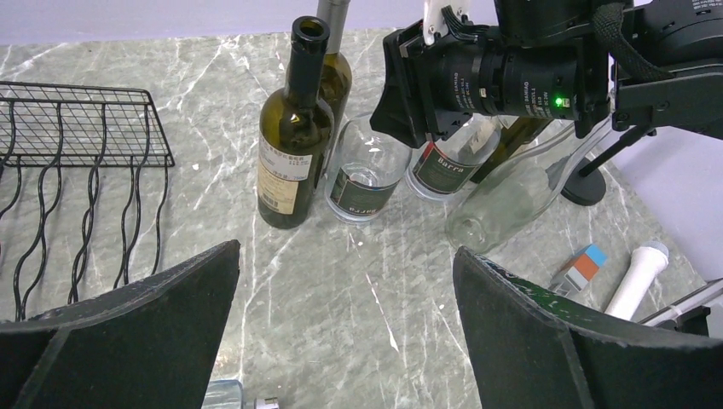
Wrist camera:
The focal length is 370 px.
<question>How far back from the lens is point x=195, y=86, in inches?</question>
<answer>I'd say 23.2 in.</answer>
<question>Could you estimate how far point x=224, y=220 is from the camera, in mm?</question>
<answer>Somewhere near 495 mm.</answer>
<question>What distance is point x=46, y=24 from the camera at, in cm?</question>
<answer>54.4 cm.</answer>
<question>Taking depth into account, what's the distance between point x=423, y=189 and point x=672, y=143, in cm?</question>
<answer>Close to 51.6 cm.</answer>
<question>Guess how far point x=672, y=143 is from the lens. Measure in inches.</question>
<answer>Around 27.1 in.</answer>
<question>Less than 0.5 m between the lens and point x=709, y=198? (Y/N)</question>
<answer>N</answer>
